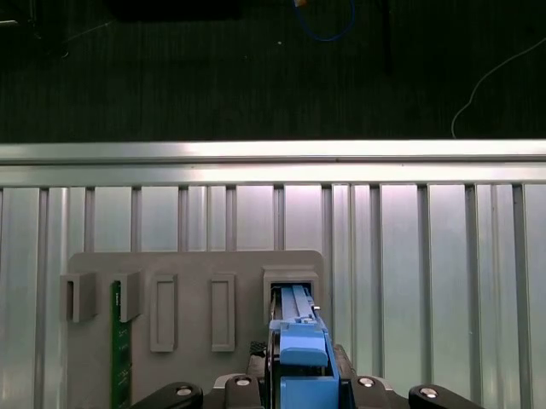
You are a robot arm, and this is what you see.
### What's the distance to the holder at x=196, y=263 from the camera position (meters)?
Looks like 0.268 m.

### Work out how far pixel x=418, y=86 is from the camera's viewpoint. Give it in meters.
The camera is 1.115 m from pixel x=418, y=86.

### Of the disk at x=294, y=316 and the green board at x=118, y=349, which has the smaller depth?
The disk.

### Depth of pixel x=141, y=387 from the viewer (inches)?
About 10.4 in.

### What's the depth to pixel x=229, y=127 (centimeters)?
I'd say 110.5 cm.

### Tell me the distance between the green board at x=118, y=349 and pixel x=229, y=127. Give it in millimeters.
approx 934 mm

